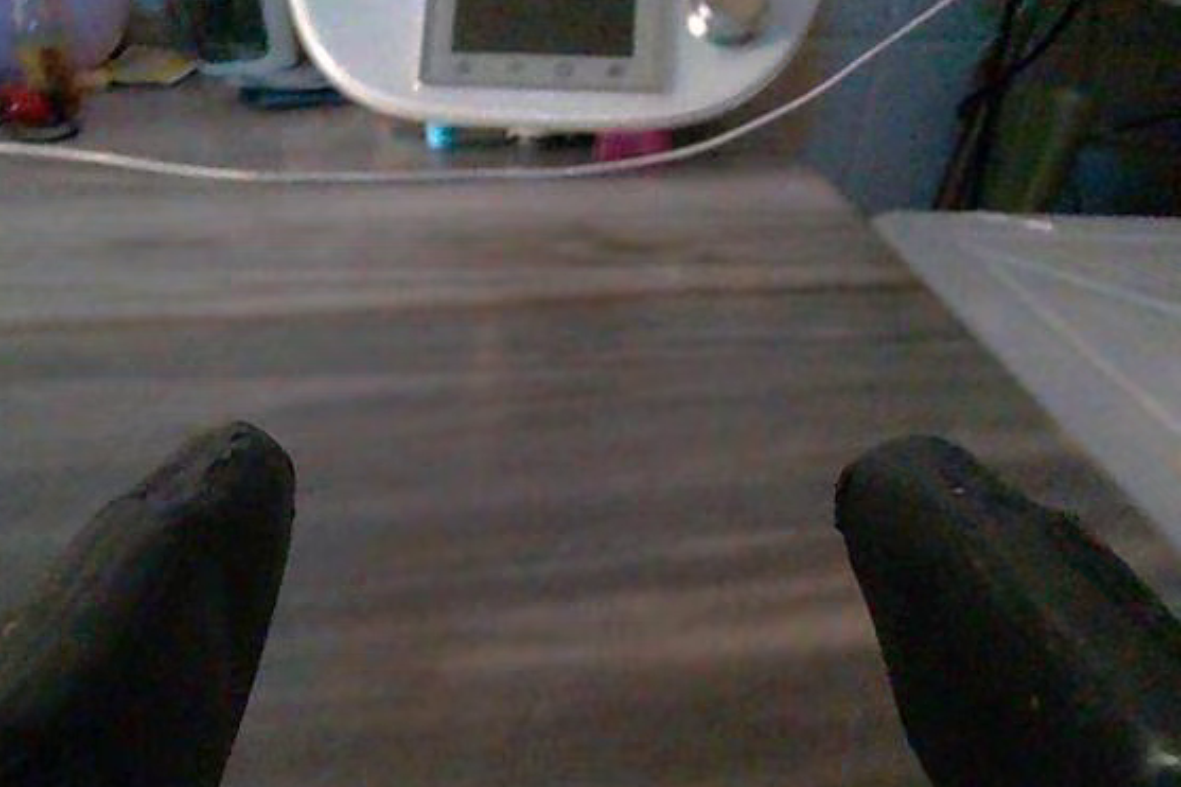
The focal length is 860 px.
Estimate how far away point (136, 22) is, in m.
0.587
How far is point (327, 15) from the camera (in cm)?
42.5
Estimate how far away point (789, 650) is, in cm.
15.7
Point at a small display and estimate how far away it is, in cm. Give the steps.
Pixel: (518, 7)
Edges: (457, 6), (635, 10)
Span in the image = √((635 - 457)² + (10 - 6)²) = 178 px
Physical span ≈ 8.6 cm
Distance = focal length · physical span / span in the image = 860 · 8.6 / 178 = 41.6 cm
